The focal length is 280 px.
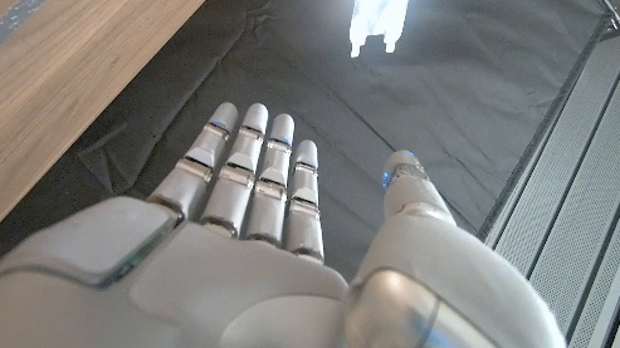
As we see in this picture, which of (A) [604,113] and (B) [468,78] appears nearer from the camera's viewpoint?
(B) [468,78]

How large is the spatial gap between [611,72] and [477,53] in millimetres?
1519

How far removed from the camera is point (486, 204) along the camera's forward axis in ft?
2.59

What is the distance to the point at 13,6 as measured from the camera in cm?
20.6

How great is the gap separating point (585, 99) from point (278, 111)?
192.7 centimetres

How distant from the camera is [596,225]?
1271 millimetres

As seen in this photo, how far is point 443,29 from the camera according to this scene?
2.395 feet

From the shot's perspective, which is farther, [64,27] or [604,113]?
[604,113]

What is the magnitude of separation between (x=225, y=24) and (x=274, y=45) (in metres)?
0.10

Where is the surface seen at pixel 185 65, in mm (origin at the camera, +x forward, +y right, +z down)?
(503, -232, -184)

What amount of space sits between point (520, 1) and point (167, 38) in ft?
3.07

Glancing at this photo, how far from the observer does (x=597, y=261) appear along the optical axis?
47.18 inches

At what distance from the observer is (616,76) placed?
163.2cm

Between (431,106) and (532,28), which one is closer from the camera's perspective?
(431,106)

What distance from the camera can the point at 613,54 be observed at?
5.637 ft

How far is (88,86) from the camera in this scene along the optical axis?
1.183 feet

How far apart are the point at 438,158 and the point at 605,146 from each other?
1.31 m

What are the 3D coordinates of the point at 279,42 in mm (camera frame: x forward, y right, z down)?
(572, -64, -250)

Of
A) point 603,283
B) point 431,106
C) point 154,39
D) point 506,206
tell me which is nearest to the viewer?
point 154,39

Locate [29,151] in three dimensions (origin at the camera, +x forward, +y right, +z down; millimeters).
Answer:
(338, -364, -27)

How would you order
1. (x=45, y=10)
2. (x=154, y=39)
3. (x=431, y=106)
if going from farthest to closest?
1. (x=431, y=106)
2. (x=154, y=39)
3. (x=45, y=10)

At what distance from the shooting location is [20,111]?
283 millimetres

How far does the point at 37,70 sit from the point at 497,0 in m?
1.00
